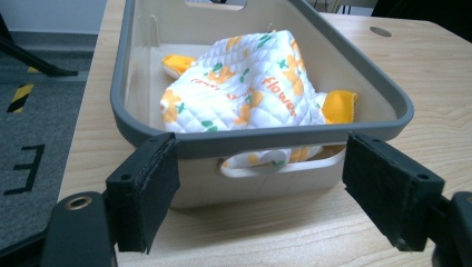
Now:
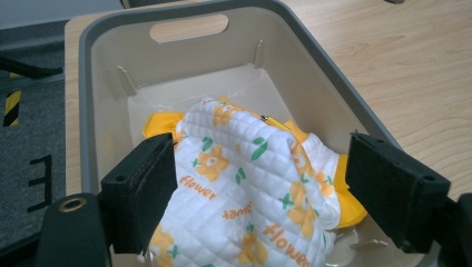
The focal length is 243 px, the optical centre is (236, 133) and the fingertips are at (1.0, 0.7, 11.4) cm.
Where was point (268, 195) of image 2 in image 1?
[268, 61]
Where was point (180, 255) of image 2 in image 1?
[186, 110]
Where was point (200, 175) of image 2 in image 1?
[209, 80]
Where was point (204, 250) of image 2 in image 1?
[207, 110]
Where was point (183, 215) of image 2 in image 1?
[191, 91]
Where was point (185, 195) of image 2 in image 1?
[194, 85]
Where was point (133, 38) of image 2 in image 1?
out of view
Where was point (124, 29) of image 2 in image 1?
out of view
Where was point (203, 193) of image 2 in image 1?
[210, 86]
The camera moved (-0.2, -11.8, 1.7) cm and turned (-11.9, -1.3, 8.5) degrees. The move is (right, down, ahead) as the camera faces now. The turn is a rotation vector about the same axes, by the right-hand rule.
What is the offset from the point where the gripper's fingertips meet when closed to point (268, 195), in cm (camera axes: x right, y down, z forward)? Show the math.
Same point in image 1: (268, 61)
Lens distortion: small
With the camera's turn undone = (268, 61) rotated by (11.9, 1.3, -8.5) degrees = (261, -3)
Shift in y = -3 - 195 = -198 px
Pixels from centre = -3 - 133 = -136 px
Depth = (focal length × move down - pixels from centre × move ahead) / shift = (243 × (-11.8) - (-136) × 1.7) / (-198) = (-2867.4 - (-231.2)) / (-198) = -2636.2 / (-198) = 13.3 cm
Right of the camera = (x - centre x) × depth / focal length = (268 - 236) × 13.3 / 243 = 1.8 cm
Down from the camera = (y - centre y) × depth / focal length = (195 - 133) × 13.3 / 243 = 3.4 cm
From the fingertips = (right, down, depth) - fingertips = (1.8, 3.4, 13.3) - (1.0, 0.7, 11.4) = (0.8, 2.7, 1.9) cm
Would closing now pinch that exact spot? no
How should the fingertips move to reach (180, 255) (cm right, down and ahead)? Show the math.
Same point in image 1: (186, 110)
Lens distortion: small
With the camera's turn undone = (186, 110) rotated by (11.9, 1.3, -8.5) degrees = (183, 65)
Shift in y = 65 - 255 = -190 px
Pixels from centre = 65 - 133 = -68 px
Depth = (focal length × move down - pixels from centre × move ahead) / shift = (243 × (-11.8) - (-68) × 1.7) / (-190) = (-2867.4 - (-115.6)) / (-190) = -2751.8 / (-190) = 14.5 cm
Right of the camera = (x - centre x) × depth / focal length = (180 - 236) × 14.5 / 243 = -3.3 cm
Down from the camera = (y - centre y) × depth / focal length = (255 - 133) × 14.5 / 243 = 7.3 cm
From the fingertips = (right, down, depth) - fingertips = (-3.3, 7.3, 14.5) - (1.0, 0.7, 11.4) = (-4.3, 6.6, 3.1) cm
Would closing now pinch that exact spot? no
